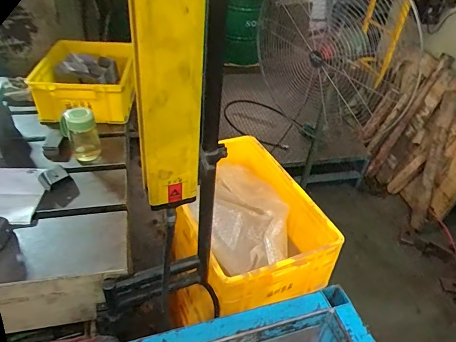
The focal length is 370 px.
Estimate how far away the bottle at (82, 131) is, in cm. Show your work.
Edge pixels: (73, 108), (87, 162)
Real span ≈ 14.0 cm
Span in pixels = √((87 - 73)² + (162 - 108)²) = 56 px
Depth = focal length · real span / span in pixels = 370 · 14.0 / 56 = 92.5 cm
